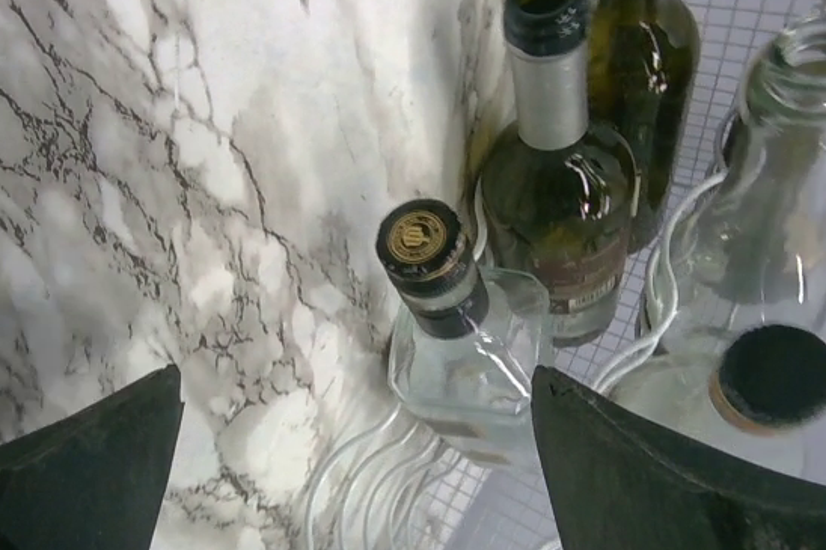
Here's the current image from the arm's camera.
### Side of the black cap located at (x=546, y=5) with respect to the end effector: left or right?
Right.

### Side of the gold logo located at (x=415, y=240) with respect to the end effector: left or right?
Right.

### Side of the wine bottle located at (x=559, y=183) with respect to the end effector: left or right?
Right.

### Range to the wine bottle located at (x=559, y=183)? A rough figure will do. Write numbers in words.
Two hundred sixty-seven millimetres.

